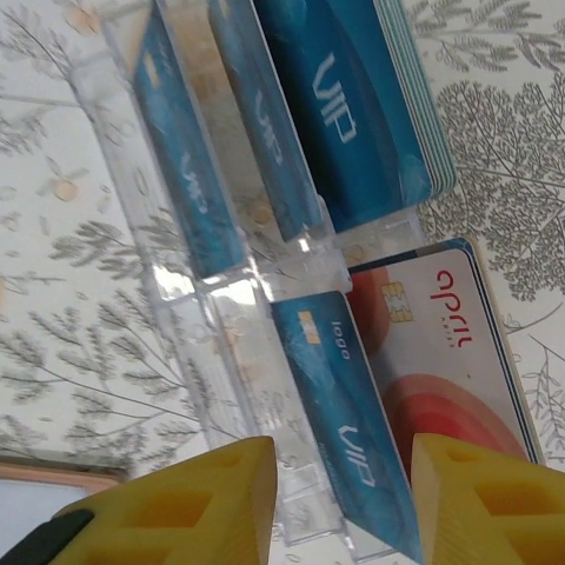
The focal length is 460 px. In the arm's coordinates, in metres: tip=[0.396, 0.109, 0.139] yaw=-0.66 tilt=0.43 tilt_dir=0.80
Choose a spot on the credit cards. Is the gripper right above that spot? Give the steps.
Credit cards: at (336, 436)
Where the gripper would land: (334, 397)
Offset right in the image ≈ 0.001 m
Offset up in the image ≈ -0.016 m
Image right, in the arm's axes = (cos(yaw), sin(yaw)) = (cos(-0.66), sin(-0.66)) = (0.790, -0.613)
Image up, in the arm's axes = (-sin(yaw), cos(yaw)) = (0.613, 0.790)
Move = offset right · image right + offset up · image up = 0.001 · (0.790, -0.613) + (-0.016) · (0.613, 0.790) = (-0.009, -0.013) m
New position = tip + move = (0.396, 0.109) + (-0.009, -0.013) = (0.387, 0.096) m
Distance to move = √((-0.009)² + (-0.013)²) = 0.016 m
Lined up (within 0.02 m)? 0.016 < 0.02, so yes
